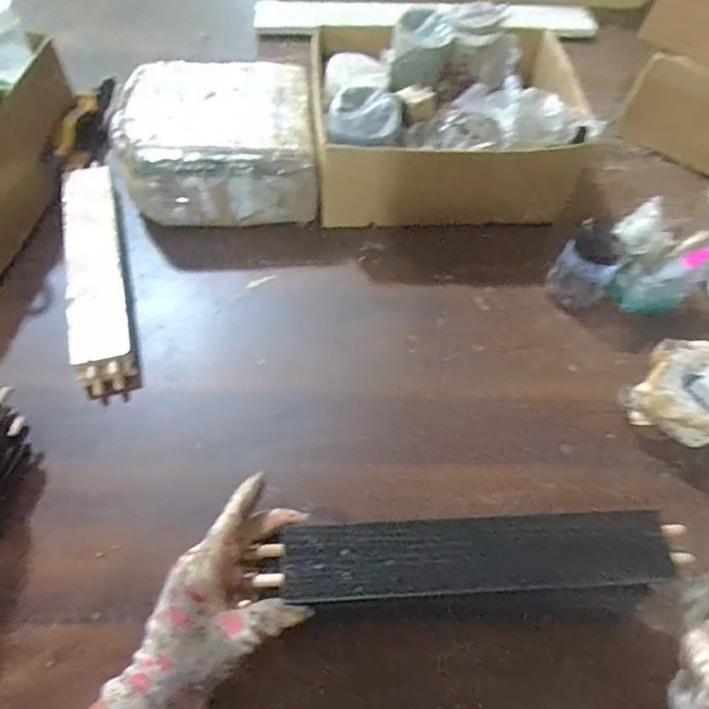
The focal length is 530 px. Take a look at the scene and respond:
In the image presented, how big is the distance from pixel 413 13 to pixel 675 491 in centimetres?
60.3

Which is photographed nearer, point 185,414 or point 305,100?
point 185,414

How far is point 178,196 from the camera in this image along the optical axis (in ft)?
1.996

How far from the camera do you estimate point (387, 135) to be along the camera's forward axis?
574 millimetres

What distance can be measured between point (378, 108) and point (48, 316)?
0.414 metres

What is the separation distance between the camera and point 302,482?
1.628 feet

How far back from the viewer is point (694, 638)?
1.247ft

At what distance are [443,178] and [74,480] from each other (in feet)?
1.693

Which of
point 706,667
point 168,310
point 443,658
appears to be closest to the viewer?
point 706,667

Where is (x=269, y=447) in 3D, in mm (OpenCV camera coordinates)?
(-82, 91, 514)

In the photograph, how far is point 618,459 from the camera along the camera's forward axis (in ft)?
1.754

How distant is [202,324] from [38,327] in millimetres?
167

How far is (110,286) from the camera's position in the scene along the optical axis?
58.8 cm

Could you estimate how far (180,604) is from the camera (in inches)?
13.32

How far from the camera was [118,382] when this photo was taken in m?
0.534

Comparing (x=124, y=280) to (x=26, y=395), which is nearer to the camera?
(x=26, y=395)

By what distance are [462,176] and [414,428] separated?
0.322 metres

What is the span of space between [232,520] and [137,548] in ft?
0.480

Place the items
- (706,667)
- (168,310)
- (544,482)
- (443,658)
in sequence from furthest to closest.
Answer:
(168,310)
(544,482)
(443,658)
(706,667)

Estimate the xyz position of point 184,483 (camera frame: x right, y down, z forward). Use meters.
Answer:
(-0.157, 0.119, 0.488)

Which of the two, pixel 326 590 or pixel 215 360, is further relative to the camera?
pixel 215 360

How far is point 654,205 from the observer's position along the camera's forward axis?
0.583 meters

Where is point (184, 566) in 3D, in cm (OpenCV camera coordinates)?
(-11.2, 14.0, 34.9)
